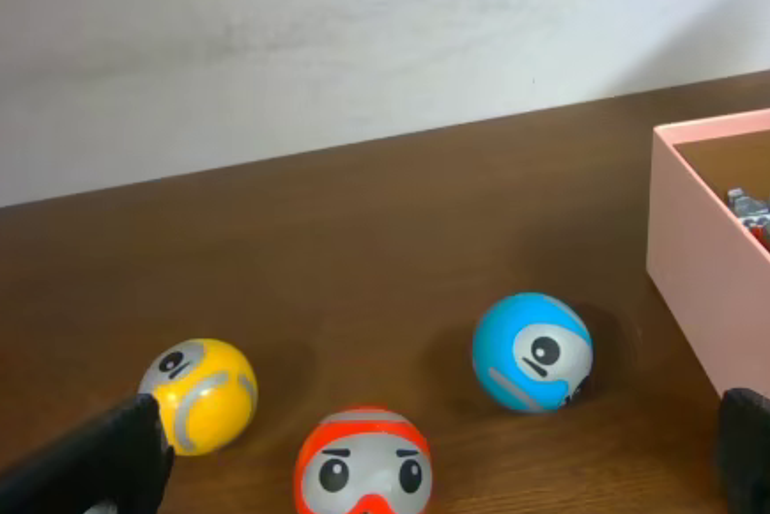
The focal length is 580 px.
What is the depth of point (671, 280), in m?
0.331
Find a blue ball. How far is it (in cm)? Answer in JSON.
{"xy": [531, 350], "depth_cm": 26.3}
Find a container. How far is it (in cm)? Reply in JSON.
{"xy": [728, 254], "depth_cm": 25.6}
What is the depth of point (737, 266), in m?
0.249
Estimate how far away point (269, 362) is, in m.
0.357
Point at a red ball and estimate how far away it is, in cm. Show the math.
Location: (363, 470)
Edges: (294, 471), (432, 471)
Span in the image = 432 - 294 = 138 px
Physical span ≈ 5.5 cm
Distance from the camera = focal length * physical span / span in the image = 580 * 5.5 / 138 = 23.1 cm
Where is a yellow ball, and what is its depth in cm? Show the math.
Location: (200, 392)
Edges: (176, 344), (230, 440)
Span in the image = sqrt((230 - 176)^2 + (440 - 344)^2) = 110 px
Physical span ≈ 5.5 cm
Distance from the camera = focal length * physical span / span in the image = 580 * 5.5 / 110 = 29.0 cm
